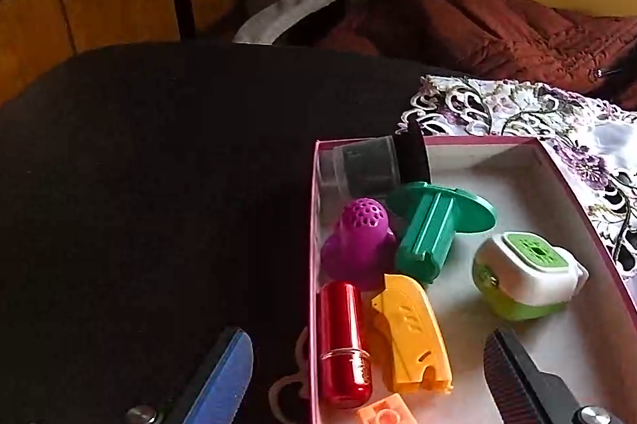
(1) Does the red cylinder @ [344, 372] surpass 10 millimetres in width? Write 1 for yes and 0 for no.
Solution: 1
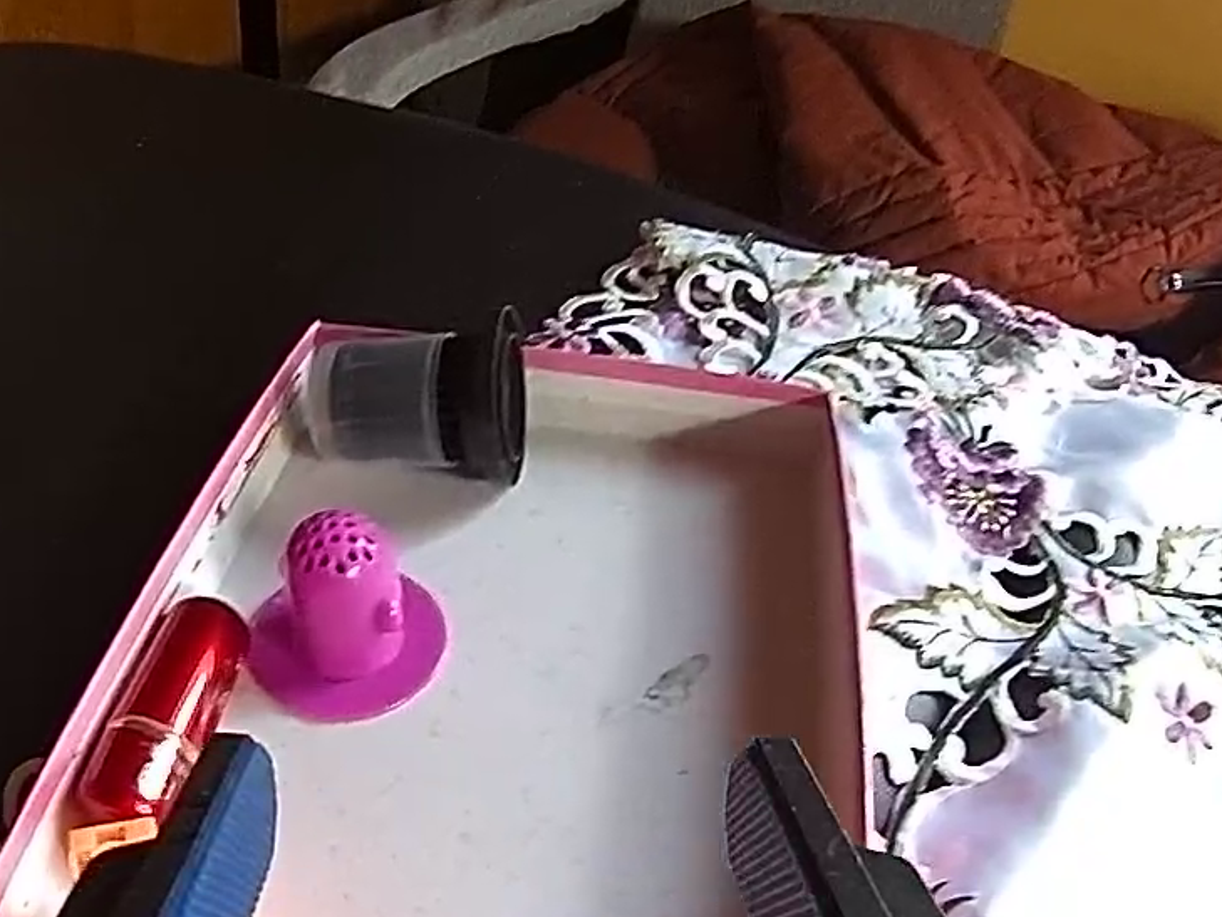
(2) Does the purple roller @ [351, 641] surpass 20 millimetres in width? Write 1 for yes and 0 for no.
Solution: 1
